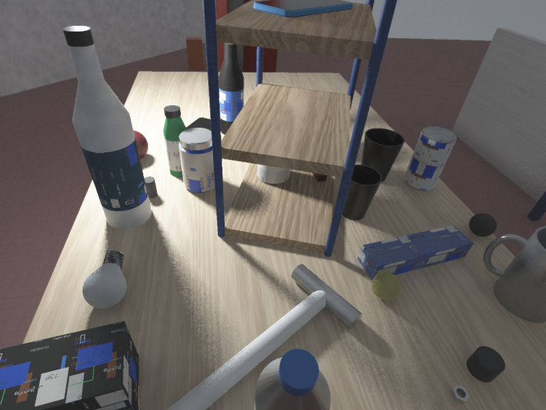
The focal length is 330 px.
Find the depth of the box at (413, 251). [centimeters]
51.7 centimetres

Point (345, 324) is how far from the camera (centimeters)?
43.8 centimetres

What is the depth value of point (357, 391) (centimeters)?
38.3 centimetres

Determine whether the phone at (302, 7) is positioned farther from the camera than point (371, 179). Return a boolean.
false

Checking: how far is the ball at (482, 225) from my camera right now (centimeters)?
57.9 centimetres

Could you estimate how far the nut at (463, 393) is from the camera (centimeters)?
38.5 centimetres

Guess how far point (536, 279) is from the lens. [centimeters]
43.6 centimetres

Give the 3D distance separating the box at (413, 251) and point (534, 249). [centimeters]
15.0 centimetres

